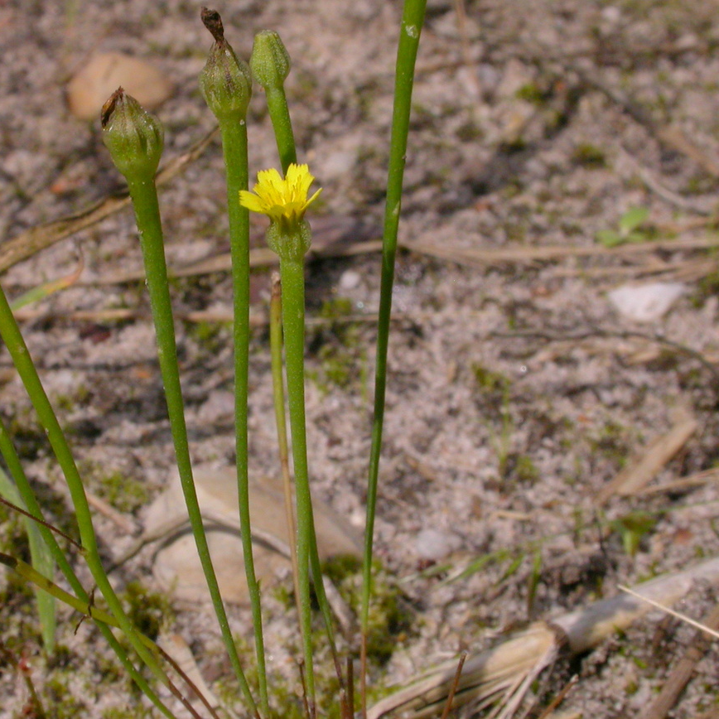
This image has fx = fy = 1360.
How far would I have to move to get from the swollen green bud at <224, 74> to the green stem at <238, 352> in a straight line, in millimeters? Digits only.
38
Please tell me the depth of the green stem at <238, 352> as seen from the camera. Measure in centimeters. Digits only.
18.4
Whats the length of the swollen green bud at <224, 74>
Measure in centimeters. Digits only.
1.4
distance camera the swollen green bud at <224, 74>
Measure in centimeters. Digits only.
16.5
